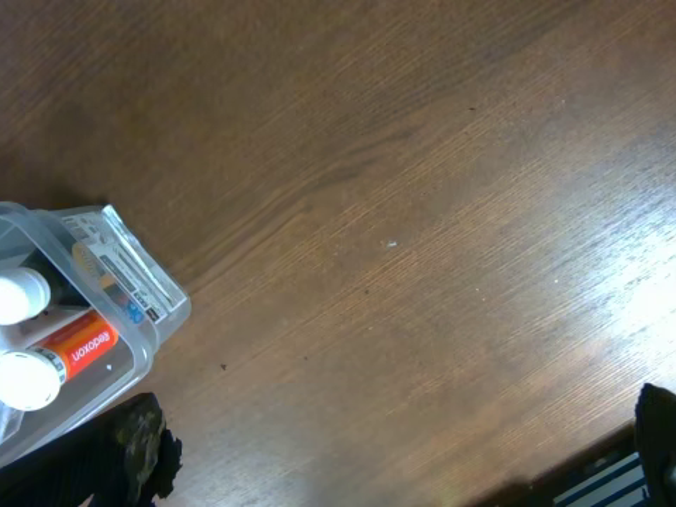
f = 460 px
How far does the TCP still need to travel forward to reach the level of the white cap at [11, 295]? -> 146 mm
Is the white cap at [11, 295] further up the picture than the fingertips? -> yes
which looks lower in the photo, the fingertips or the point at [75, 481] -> the point at [75, 481]
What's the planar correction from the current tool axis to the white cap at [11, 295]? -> left by 207 mm and down by 56 mm
